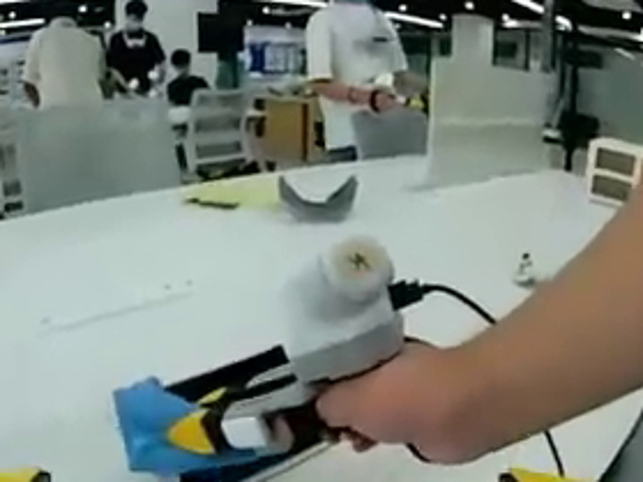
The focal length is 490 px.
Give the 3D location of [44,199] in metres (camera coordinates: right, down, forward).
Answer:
(-0.706, -0.115, 1.113)

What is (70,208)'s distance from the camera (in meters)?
1.112

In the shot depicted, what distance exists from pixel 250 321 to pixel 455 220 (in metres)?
0.649

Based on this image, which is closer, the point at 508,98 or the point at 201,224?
the point at 201,224

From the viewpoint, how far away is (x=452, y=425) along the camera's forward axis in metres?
0.242

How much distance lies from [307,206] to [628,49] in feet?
19.536

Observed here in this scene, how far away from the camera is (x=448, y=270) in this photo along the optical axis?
831mm

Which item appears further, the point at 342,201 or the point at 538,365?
the point at 342,201

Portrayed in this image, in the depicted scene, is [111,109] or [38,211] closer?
[38,211]

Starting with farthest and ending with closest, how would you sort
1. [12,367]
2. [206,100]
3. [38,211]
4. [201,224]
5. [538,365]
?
[206,100] > [38,211] > [201,224] > [12,367] > [538,365]

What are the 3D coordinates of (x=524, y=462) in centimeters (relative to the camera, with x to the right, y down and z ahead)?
(20.0, 20.7, 40.7)

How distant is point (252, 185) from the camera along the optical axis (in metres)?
1.349

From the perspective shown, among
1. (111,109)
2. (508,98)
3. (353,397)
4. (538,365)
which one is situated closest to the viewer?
(538,365)

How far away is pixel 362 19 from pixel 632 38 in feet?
16.794

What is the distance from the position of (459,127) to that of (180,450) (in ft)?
4.147

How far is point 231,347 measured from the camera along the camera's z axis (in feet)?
1.906

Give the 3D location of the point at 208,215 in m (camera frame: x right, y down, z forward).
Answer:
(-0.251, -0.058, 1.072)

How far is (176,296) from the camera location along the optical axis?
2.285ft

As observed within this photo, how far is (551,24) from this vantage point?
1.954 m

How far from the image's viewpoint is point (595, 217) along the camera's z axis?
4.037 feet

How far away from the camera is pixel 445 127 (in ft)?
4.356

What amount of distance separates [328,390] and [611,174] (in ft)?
4.710

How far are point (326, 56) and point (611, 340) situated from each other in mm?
1816
